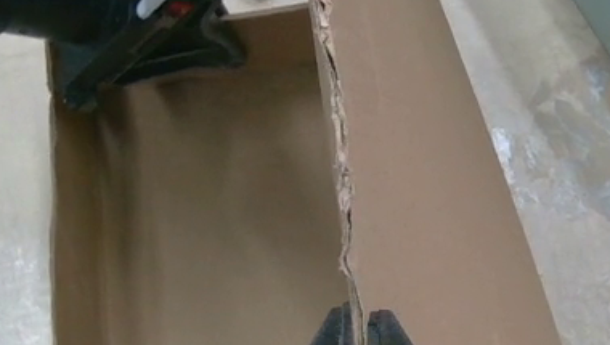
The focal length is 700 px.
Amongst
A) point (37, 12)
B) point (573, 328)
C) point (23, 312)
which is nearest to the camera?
point (37, 12)

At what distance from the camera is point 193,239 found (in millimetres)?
382

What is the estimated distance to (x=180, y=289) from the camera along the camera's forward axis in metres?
0.375

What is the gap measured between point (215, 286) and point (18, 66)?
0.623 feet

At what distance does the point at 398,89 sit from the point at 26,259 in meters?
0.271

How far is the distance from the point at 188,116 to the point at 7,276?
130 millimetres

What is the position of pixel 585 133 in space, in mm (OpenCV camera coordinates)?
(162, -22, 388)

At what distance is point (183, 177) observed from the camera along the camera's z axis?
393mm

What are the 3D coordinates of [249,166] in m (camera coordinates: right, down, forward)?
(-0.029, -0.003, 0.389)

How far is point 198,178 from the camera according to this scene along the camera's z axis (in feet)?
1.286

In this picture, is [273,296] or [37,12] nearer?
[37,12]

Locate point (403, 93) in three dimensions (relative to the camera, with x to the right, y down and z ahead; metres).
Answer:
(0.029, -0.023, 0.202)

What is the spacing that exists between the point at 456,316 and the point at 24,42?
14.12 inches

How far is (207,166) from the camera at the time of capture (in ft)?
1.290

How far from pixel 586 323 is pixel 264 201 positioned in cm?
18.2

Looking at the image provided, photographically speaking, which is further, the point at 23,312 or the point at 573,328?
the point at 23,312

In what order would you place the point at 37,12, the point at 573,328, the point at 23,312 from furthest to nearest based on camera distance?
1. the point at 23,312
2. the point at 573,328
3. the point at 37,12

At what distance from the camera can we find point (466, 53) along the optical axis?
415 mm

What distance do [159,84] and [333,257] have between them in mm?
143

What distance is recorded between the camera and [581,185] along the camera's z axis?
377 millimetres

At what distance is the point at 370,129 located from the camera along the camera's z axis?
17.8cm

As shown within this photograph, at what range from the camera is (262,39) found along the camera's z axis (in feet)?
1.250

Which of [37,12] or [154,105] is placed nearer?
[37,12]
